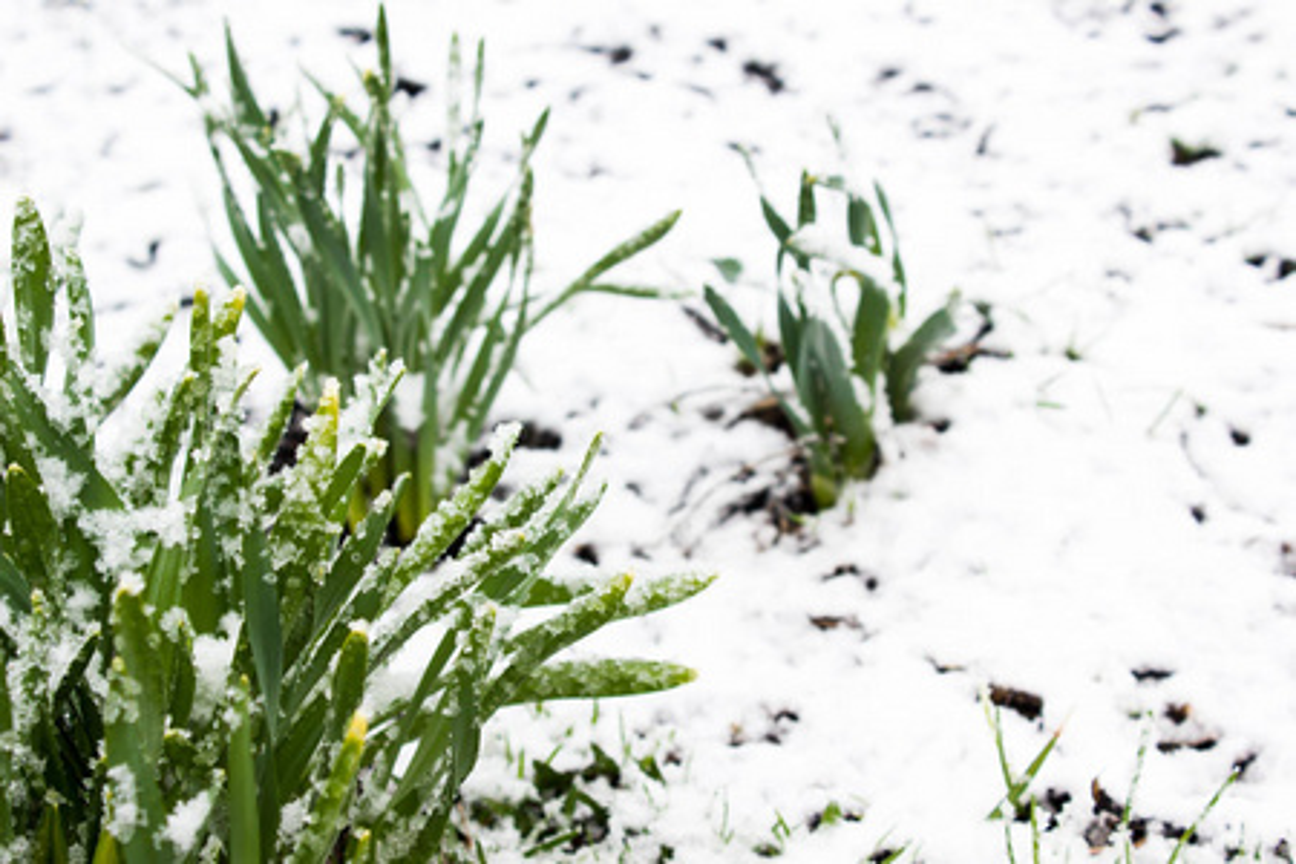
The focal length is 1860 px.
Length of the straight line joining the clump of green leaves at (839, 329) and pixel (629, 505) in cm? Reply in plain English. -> Straight-line distance, the clump of green leaves at (839, 329) to pixel (629, 505): 13.2 centimeters.
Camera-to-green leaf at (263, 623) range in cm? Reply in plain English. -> The green leaf at (263, 623) is at a depth of 53.7 centimeters.
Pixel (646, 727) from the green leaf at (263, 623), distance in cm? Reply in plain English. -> distance from pixel (646, 727) to the green leaf at (263, 623) is roughly 25.8 centimeters
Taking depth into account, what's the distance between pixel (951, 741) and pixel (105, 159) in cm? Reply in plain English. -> The vector from pixel (951, 741) to pixel (105, 159) has a length of 64.6 centimeters.
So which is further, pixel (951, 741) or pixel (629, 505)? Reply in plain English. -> When pixel (951, 741) and pixel (629, 505) are compared by camera distance, the farther is pixel (629, 505).
